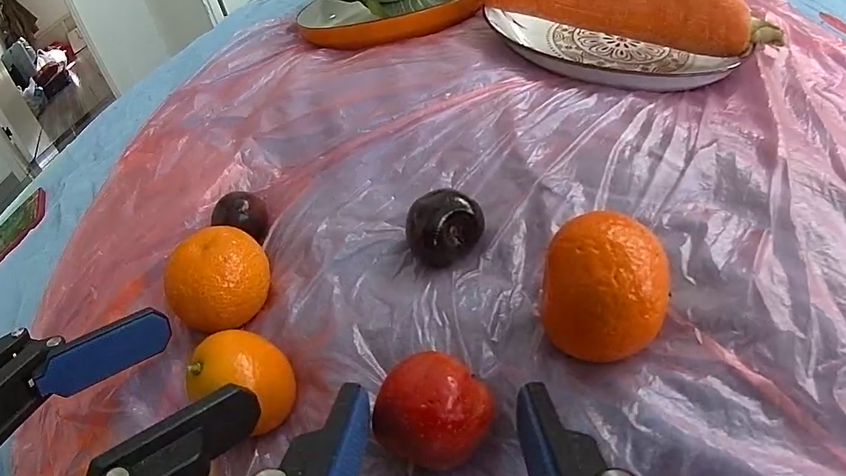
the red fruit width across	3 cm
